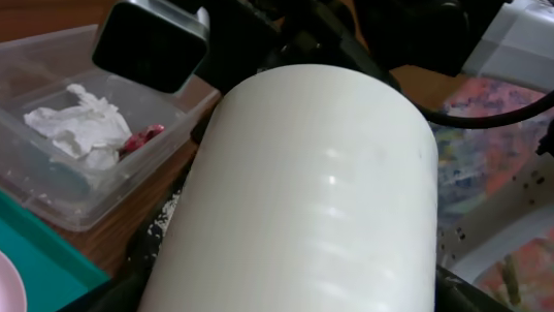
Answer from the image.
The crumpled napkin located at [77, 132] has a depth from the camera of 435 millimeters.
Point [63, 176] has a depth from the camera of 407 millimeters.
Point [326, 250] has a depth from the camera of 70 millimeters.
Point [447, 157] has a depth from the camera of 958 millimeters.
Point [392, 302] has a depth from the camera of 69 millimeters.
Point [39, 38] has a depth from the camera of 405 millimeters.
The distance between the camera and point [379, 179] comes out to 82 millimeters.
In this image, the depth of point [270, 254] is roughly 69 millimeters.
